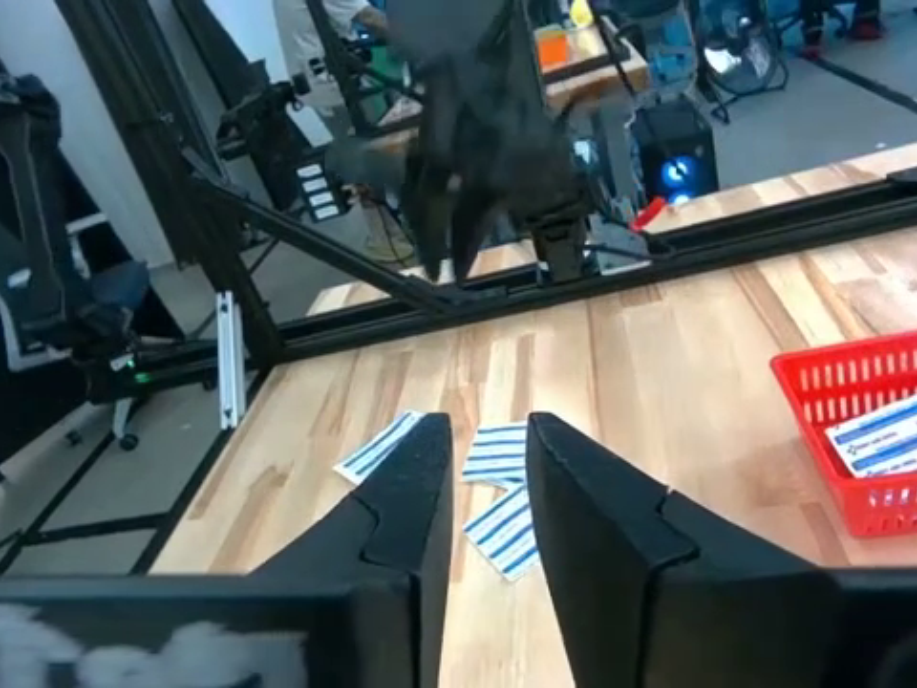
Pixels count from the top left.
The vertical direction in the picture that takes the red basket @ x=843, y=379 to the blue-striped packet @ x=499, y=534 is down.
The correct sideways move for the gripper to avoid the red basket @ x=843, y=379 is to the left.
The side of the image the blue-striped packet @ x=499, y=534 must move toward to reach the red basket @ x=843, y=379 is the right.
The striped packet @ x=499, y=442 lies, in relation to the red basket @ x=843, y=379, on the left side of it in the image.
